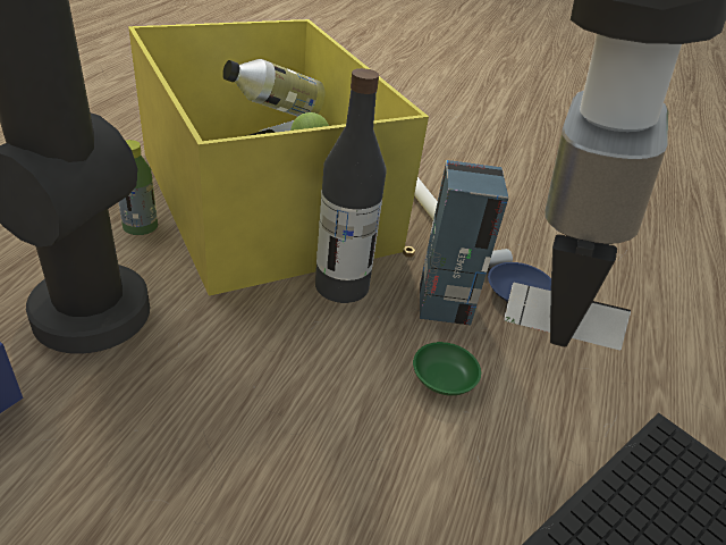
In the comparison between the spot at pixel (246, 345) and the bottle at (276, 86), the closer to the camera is the spot at pixel (246, 345).
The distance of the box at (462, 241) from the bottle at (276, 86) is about 41.8 cm.
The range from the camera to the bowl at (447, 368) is 74.1 cm.
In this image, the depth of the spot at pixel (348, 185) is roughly 70.8 cm.
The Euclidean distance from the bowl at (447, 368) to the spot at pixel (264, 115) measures 62.6 cm.
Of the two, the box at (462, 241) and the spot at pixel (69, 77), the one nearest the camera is the spot at pixel (69, 77).
